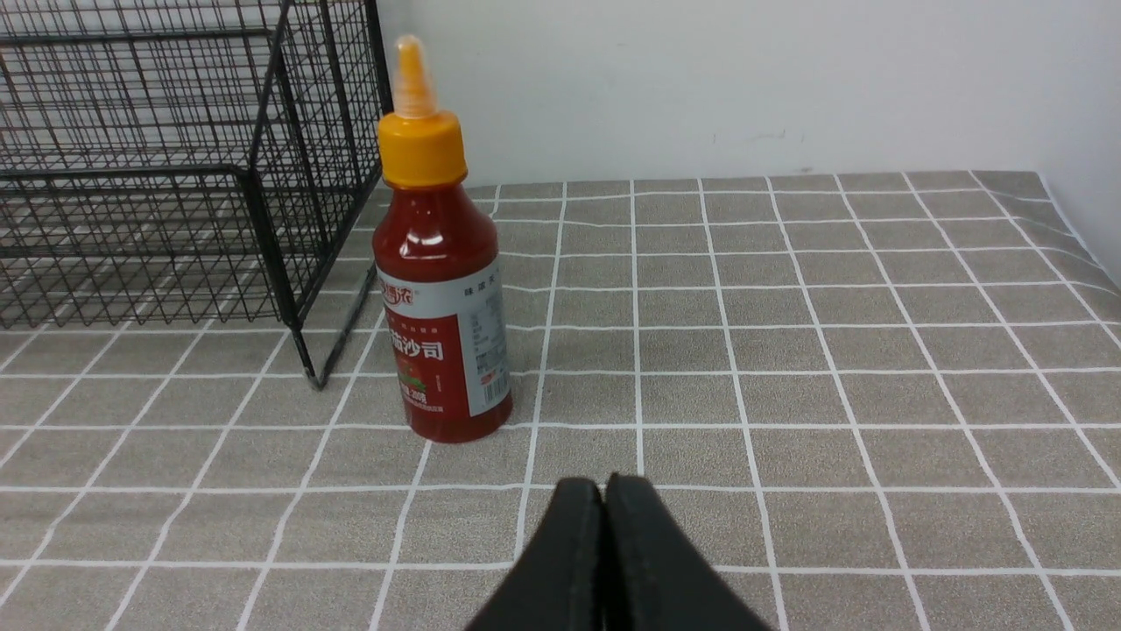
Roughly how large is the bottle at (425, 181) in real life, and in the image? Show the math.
Physical size ≈ 17.5 cm
Endpoints: (403, 35), (465, 441)
Size in pixels = √((465 − 403)² + (441 − 35)²) = 411 px
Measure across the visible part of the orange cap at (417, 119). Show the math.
Physical size ≈ 5.4 cm
Endpoints: (407, 35), (426, 187)
Size in pixels = √((426 − 407)² + (187 − 35)²) = 153 px
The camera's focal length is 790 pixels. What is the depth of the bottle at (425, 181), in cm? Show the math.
Depth = focal length × physical size / size in pixels = 790 × 17.5 / 411 = 33.6 cm
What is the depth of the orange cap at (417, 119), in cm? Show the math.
Depth = focal length × physical size / size in pixels = 790 × 5.4 / 153 = 27.9 cm
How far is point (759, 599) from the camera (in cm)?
29.2
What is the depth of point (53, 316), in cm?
46.9
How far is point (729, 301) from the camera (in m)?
0.453
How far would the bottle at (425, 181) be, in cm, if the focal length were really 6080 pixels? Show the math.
Depth = focal length × physical size / size in pixels = 6080 × 17.5 / 411 = 258.9 cm
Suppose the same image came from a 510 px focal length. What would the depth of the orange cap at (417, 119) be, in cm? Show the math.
Depth = focal length × physical size / size in pixels = 510 × 5.4 / 153 = 18.0 cm
